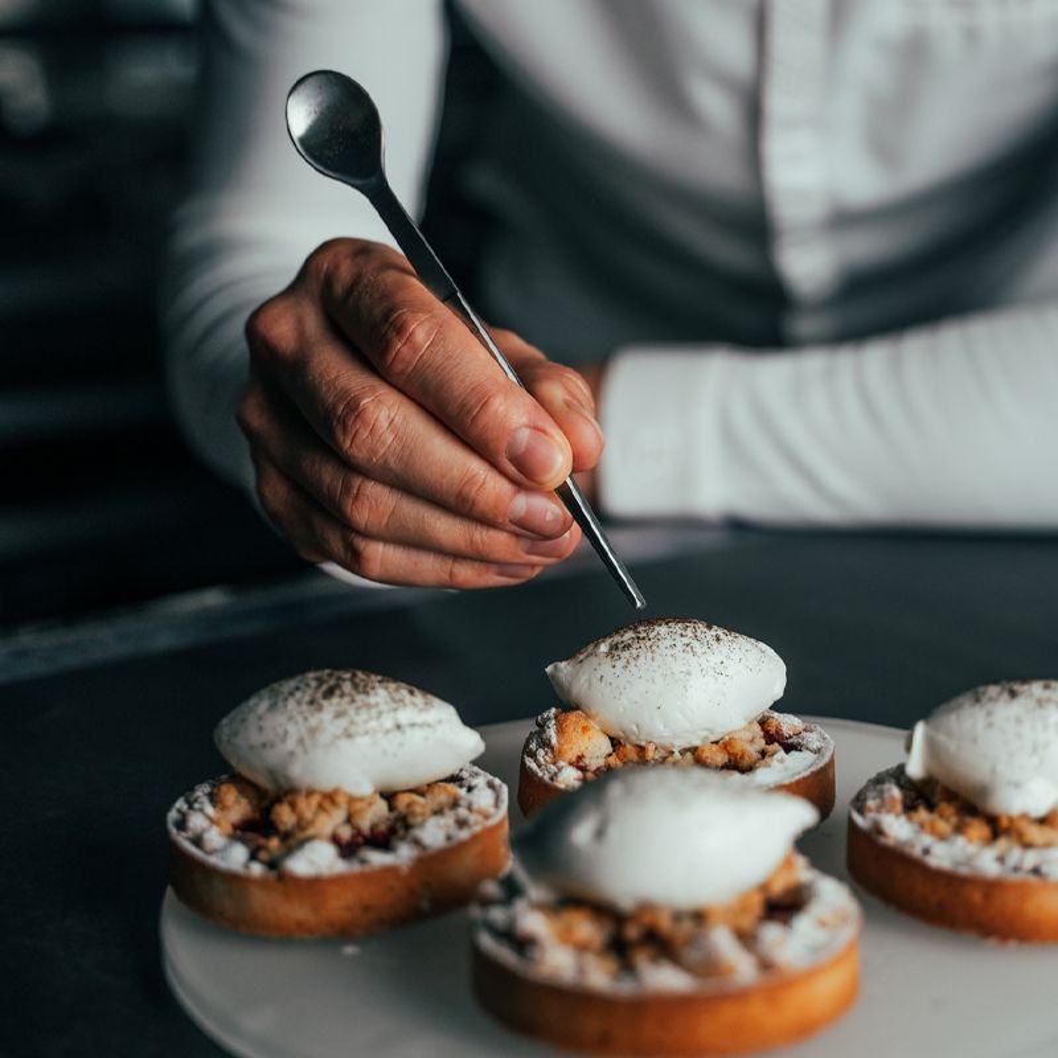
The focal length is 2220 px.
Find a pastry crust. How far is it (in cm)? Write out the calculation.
Location: (341, 889)
Opposite edges: (185, 902), (505, 868)
Apparent size = sqrt((505 - 185)^2 + (902 - 868)^2) = 322 px
Physical size: about 7.2 cm
Distance from the camera = focal length * physical size / apparent size = 2220 * 7.2 / 322 = 49.6 cm
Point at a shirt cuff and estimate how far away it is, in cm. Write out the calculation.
Location: (661, 434)
Opposite edges: (659, 517), (665, 348)
Apparent size = sqrt((665 - 659)^2 + (517 - 348)^2) = 169 px
Physical size: about 6.5 cm
Distance from the camera = focal length * physical size / apparent size = 2220 * 6.5 / 169 = 85.4 cm
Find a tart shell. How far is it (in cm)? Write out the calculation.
Location: (668, 1011)
Opposite edges: (486, 1008), (853, 1000)
Apparent size = sqrt((853 - 486)^2 + (1008 - 1000)^2) = 367 px
Physical size: about 7.5 cm
Distance from the camera = focal length * physical size / apparent size = 2220 * 7.5 / 367 = 45.4 cm
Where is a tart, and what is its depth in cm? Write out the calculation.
Location: (339, 811)
Opposite edges: (169, 845), (497, 779)
Apparent size = sqrt((497 - 169)^2 + (845 - 779)^2) = 335 px
Physical size: about 7.7 cm
Distance from the camera = focal length * physical size / apparent size = 2220 * 7.7 / 335 = 51.0 cm
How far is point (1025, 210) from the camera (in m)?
0.909
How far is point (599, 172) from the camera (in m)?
0.946
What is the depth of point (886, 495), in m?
0.847
